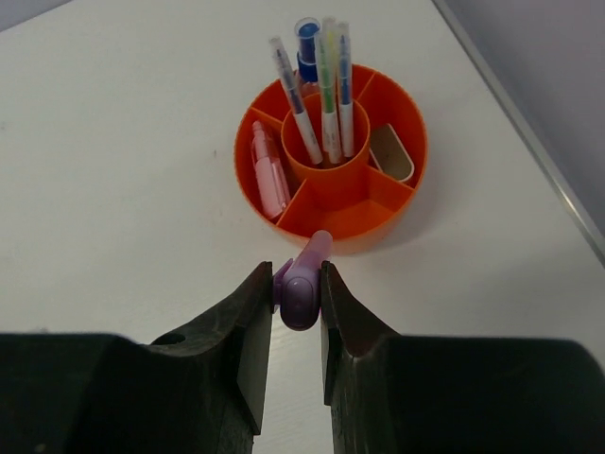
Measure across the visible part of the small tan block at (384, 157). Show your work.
Physical size ≈ 2.6 cm
Edge pixels: (375, 163), (403, 147)
Size in the image = sqrt((403 - 375)^2 + (163 - 147)^2) = 32 px
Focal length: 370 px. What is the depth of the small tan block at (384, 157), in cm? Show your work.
Distance = focal length * physical size / size in the image = 370 * 2.6 / 32 = 30.1 cm
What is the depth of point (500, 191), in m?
0.350
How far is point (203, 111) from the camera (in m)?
0.414
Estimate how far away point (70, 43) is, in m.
0.466
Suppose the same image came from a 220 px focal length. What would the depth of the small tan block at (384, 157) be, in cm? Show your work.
Distance = focal length * physical size / size in the image = 220 * 2.6 / 32 = 17.9 cm
